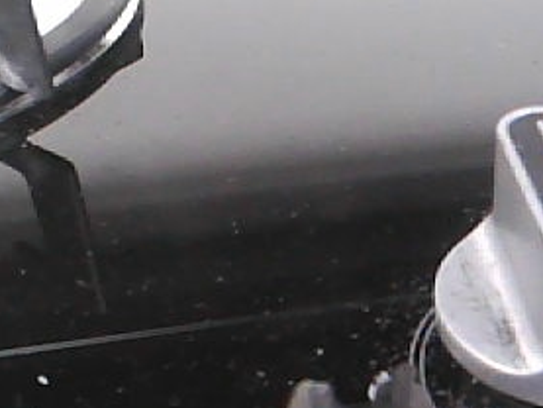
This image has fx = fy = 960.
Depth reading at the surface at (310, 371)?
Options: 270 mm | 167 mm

167 mm

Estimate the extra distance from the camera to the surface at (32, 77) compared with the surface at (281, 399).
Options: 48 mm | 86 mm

86 mm

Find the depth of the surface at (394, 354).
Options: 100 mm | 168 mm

168 mm

